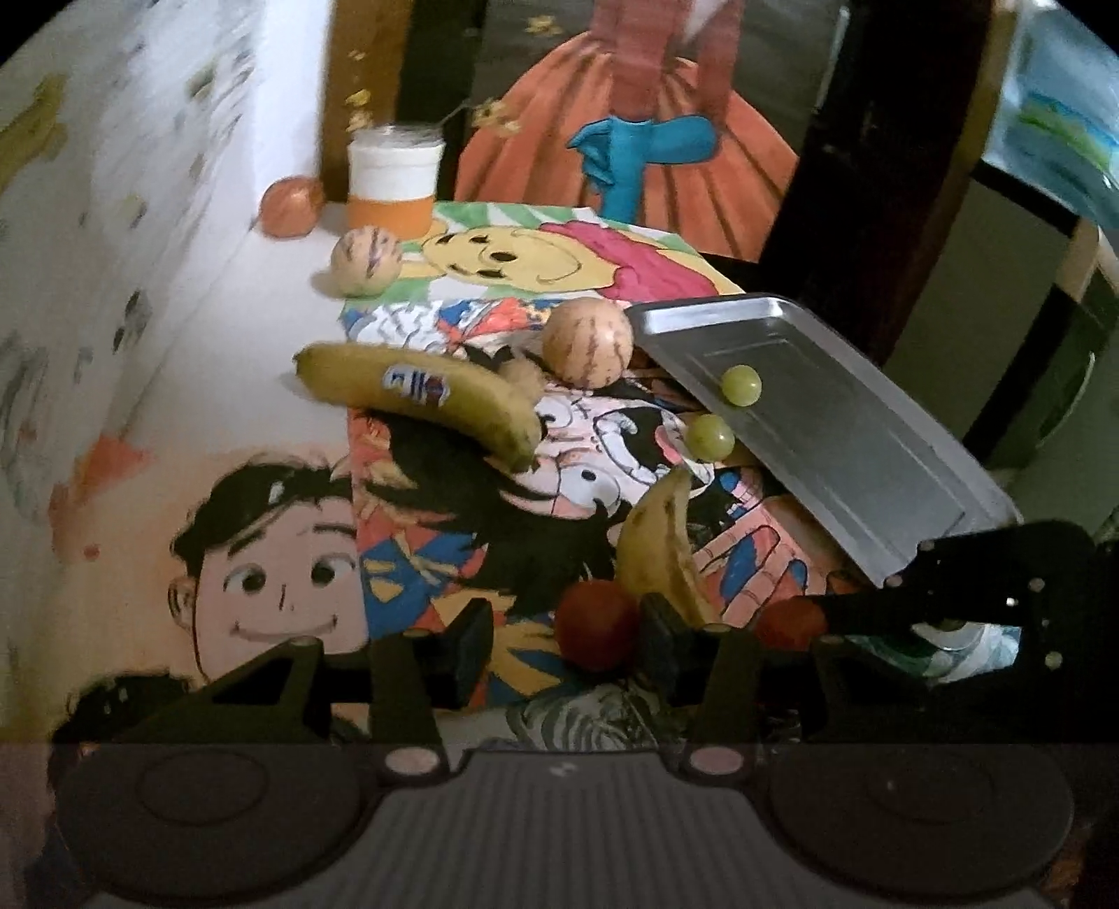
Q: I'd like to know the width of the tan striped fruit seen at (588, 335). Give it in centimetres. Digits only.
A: 5.0
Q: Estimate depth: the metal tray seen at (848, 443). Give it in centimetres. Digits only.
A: 31.0
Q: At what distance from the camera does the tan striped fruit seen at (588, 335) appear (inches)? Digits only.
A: 10.6
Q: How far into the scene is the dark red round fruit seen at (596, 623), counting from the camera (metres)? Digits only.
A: 0.158
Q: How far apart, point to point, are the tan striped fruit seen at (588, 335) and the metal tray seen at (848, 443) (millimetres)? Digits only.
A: 189
